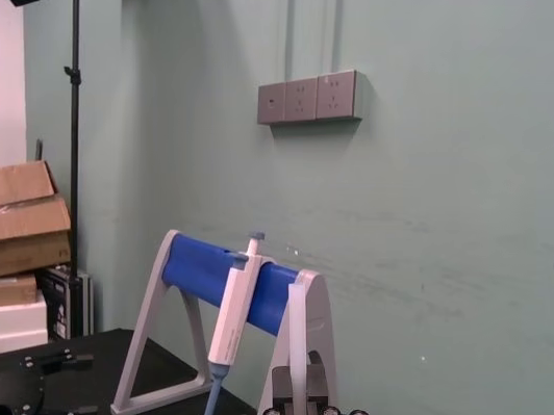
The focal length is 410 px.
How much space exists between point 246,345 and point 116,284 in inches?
30.69

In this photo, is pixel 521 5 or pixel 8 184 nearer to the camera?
pixel 521 5

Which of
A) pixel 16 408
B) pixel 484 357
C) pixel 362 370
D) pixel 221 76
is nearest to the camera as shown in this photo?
pixel 16 408

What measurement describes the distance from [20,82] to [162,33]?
1.551 meters

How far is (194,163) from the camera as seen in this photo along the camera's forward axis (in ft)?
3.905

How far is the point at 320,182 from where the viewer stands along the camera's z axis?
87.4 centimetres

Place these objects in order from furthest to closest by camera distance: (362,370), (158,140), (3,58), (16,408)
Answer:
(3,58) → (158,140) → (362,370) → (16,408)

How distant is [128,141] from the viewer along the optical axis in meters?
1.465

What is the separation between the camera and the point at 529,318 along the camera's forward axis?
0.603 meters

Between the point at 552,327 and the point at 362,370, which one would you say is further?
the point at 362,370

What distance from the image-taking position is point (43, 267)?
68.92 inches

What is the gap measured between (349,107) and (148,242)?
88.9cm

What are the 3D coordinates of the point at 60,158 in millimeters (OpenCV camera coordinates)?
(-1070, -242, 2026)

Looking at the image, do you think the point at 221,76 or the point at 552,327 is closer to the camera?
the point at 552,327

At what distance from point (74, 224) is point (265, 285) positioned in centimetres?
92.9

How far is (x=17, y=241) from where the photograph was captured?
1655mm

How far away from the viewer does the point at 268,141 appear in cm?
98.1

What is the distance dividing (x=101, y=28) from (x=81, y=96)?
305 millimetres

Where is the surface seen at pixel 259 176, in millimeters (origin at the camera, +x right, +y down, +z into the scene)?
(-42, -75, 1002)

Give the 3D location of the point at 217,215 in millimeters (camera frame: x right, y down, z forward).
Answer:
(-163, 24, 1119)

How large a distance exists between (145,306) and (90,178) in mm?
1295

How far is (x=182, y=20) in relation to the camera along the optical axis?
1.220 meters

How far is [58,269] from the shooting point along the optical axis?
1726 millimetres
